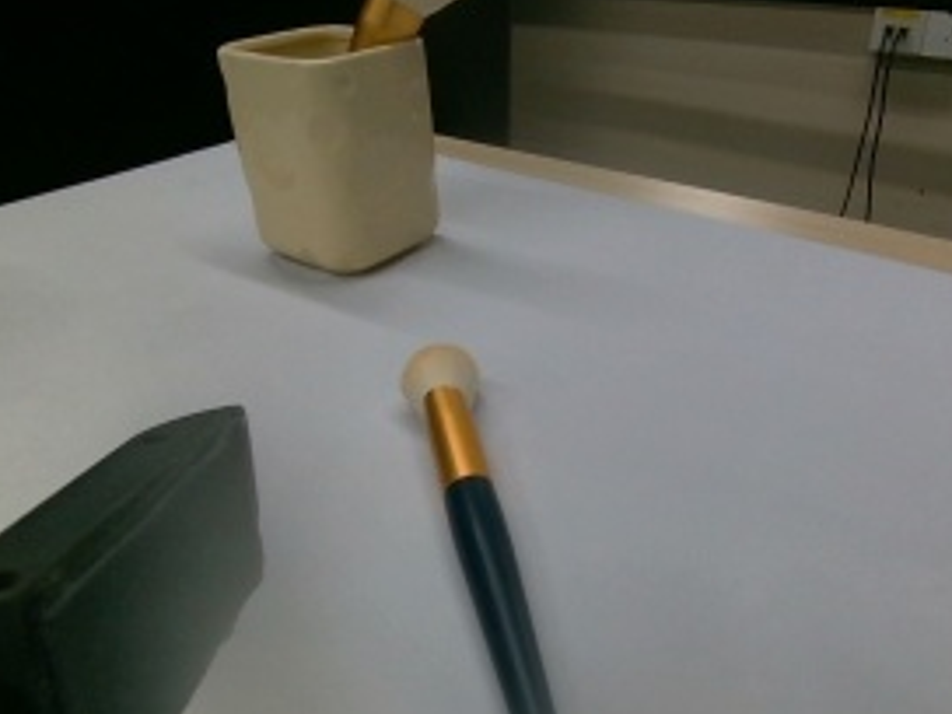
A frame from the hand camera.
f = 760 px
Suppose the fingers open to 7 centimetres. Is the cup narrow enough to slip between them? Write 1 for yes and 0 for no. Answer: 0
What should the robot do to move the makeup brush seen at (390, 5) to where the cup seen at (327, 106) is? Give the distances along the camera's left/right, up/down and forward/back. Answer: 2.5 centimetres left, 5.5 centimetres down, 1.7 centimetres back
